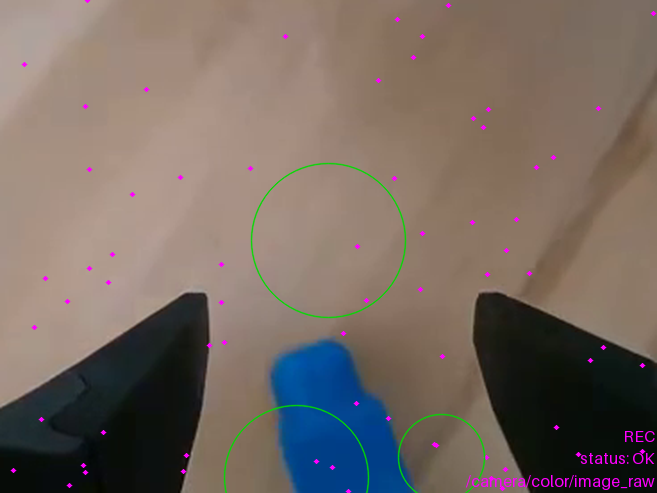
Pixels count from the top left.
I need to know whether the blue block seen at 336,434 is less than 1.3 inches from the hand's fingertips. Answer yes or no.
no
